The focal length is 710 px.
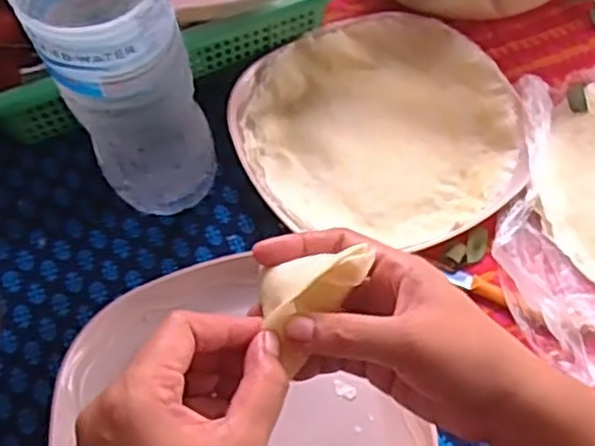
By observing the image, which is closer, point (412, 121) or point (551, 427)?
point (551, 427)

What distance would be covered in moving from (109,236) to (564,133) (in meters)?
0.354

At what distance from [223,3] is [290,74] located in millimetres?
77

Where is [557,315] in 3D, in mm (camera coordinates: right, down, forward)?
(163, 58, 430)

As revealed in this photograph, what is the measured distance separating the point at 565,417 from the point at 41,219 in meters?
0.391

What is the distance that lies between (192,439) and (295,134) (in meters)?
0.307

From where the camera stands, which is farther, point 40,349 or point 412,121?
point 412,121

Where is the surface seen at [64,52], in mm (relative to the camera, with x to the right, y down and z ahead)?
(-120, -89, 384)

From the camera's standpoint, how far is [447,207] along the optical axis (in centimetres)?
51.1

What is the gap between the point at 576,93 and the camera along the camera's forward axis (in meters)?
0.544

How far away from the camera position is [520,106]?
0.533 meters

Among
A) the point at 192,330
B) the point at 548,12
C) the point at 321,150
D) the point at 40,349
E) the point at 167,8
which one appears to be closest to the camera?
the point at 192,330

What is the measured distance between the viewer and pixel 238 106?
0.551m

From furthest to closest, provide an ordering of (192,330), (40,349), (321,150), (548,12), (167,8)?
1. (548,12)
2. (321,150)
3. (40,349)
4. (167,8)
5. (192,330)

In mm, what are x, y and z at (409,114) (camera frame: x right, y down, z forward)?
(90, -87, 560)

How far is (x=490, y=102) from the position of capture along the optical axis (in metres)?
0.549

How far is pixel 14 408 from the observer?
471mm

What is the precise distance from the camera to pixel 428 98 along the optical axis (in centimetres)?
57.1

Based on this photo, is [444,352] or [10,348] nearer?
[444,352]

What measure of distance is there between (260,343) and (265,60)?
30.7 centimetres

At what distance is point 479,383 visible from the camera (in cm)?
31.4

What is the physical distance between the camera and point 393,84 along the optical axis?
57.6cm

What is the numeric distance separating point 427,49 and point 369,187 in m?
0.144
